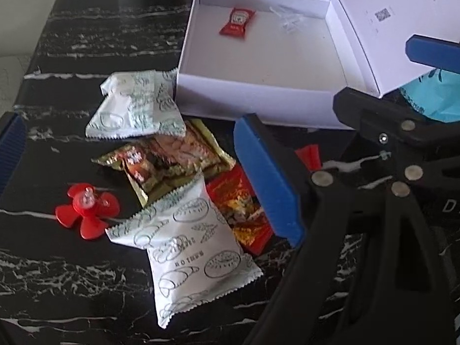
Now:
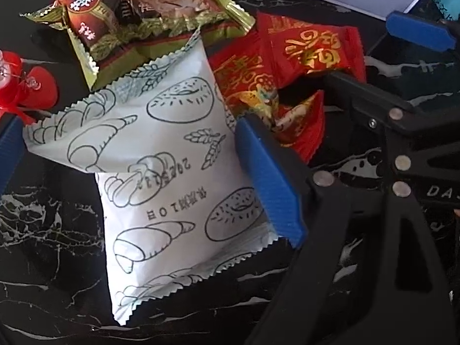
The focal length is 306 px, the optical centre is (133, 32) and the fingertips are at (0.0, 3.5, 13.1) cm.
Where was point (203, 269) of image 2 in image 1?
[208, 295]
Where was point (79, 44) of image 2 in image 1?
[134, 182]
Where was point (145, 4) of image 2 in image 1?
[171, 157]
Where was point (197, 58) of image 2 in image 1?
[200, 186]
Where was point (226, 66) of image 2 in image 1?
[220, 186]
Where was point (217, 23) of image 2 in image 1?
[212, 165]
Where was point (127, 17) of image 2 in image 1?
[160, 165]
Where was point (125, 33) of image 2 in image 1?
[160, 174]
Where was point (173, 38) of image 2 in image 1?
[187, 175]
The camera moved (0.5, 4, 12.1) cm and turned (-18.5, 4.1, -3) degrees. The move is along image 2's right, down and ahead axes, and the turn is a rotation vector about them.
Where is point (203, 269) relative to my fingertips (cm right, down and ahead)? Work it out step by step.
In image 1: (208, 295)
Lens distortion: too large to triangulate
Depth by eye: about 9.2 cm
Right of the camera: about 2.8 cm
Down from the camera: about 9.4 cm
From the fingertips = (right, down, depth) - fingertips = (2.8, 9.4, 9.2) - (0.0, 3.5, 13.1) = (2.8, 5.9, -3.9) cm
Between the fingers? no
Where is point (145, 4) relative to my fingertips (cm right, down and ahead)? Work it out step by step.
In image 1: (171, 157)
Lens distortion: too large to triangulate
Depth by eye: about 15.7 cm
Right of the camera = (x - centre x) * depth / focal length = (145 - 133) * 15.7 / 306 = 0.6 cm
Down from the camera = (y - centre y) * depth / focal length = (4 - 32) * 15.7 / 306 = -1.4 cm
From the fingertips = (right, down, depth) - fingertips = (0.6, -1.4, 15.7) - (0.0, 3.5, 13.1) = (0.6, -4.9, 2.6) cm
Between the fingers? no
